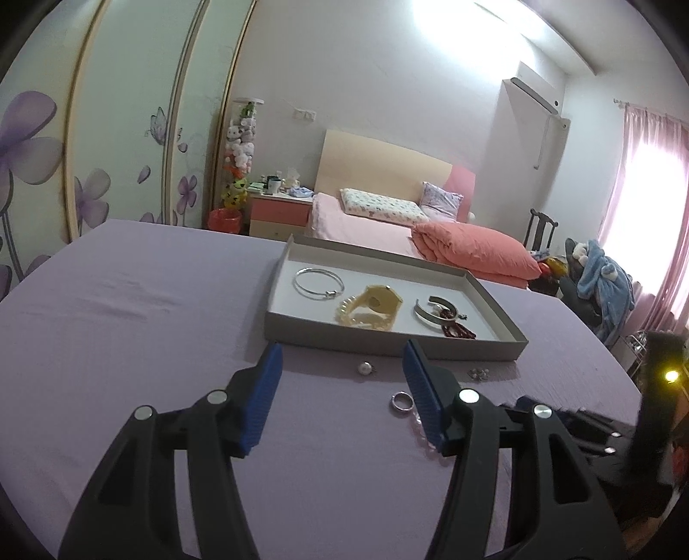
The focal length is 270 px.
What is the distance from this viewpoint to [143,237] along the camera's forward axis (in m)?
0.35

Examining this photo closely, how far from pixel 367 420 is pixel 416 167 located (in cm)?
226.6

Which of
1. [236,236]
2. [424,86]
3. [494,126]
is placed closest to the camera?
[236,236]

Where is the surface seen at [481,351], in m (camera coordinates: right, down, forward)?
(0.160, 0.083, 0.272)

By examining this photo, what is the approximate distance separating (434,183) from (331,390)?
91.43 inches

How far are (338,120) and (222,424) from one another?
2.25 metres

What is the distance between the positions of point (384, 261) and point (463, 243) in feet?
3.08

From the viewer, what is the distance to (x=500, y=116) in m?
1.93

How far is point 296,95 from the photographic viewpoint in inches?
67.87

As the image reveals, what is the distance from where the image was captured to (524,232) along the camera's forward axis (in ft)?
8.50

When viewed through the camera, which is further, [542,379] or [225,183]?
[225,183]

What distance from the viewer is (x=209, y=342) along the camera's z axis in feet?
0.72

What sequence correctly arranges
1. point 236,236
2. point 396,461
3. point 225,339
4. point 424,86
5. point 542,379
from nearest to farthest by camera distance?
point 396,461 < point 225,339 < point 542,379 < point 236,236 < point 424,86

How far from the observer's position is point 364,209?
5.864ft

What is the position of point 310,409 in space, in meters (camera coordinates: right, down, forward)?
(-0.027, 0.101, 0.189)

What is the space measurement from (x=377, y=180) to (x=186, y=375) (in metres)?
2.16

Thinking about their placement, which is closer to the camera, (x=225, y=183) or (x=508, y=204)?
(x=225, y=183)

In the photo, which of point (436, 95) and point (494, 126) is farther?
point (494, 126)

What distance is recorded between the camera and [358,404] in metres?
0.20

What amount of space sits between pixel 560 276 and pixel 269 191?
2518 millimetres

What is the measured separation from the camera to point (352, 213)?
179.0cm

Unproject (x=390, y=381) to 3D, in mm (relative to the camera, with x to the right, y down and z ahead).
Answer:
(42, 95, 232)

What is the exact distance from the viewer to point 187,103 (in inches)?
42.01
